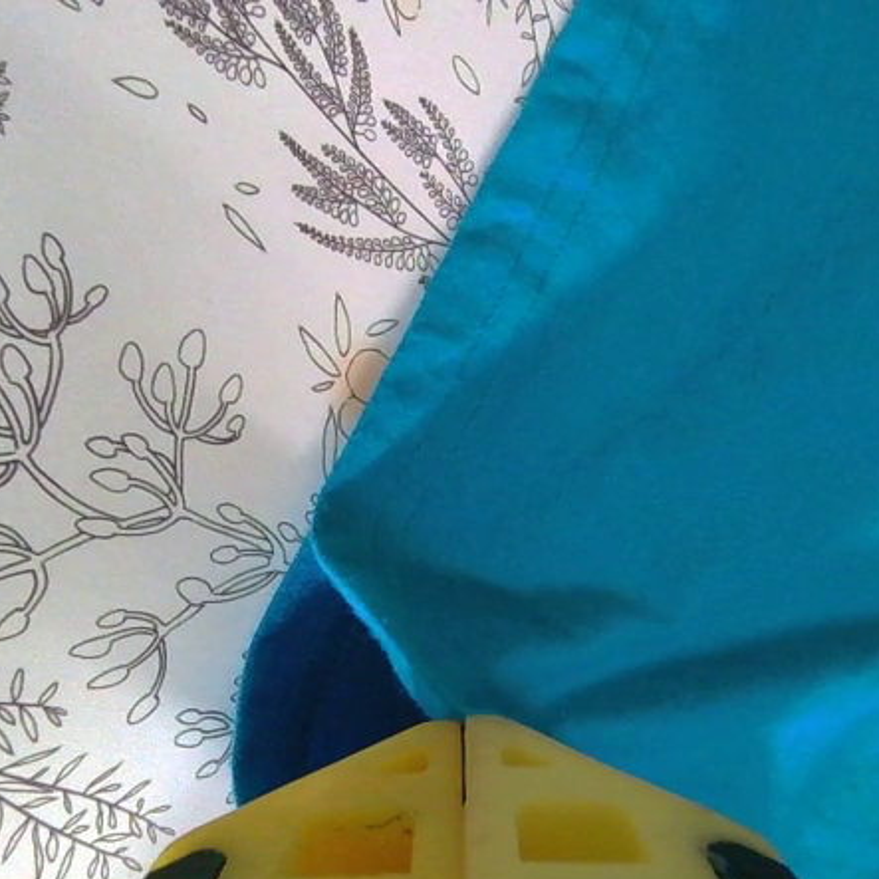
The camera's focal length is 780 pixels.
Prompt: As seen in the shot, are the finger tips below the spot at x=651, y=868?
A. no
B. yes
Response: A

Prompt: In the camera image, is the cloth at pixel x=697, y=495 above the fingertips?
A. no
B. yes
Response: B

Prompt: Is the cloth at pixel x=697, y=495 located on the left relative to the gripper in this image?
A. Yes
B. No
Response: B

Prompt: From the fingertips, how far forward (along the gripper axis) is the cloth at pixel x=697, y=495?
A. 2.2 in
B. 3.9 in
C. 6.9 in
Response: B

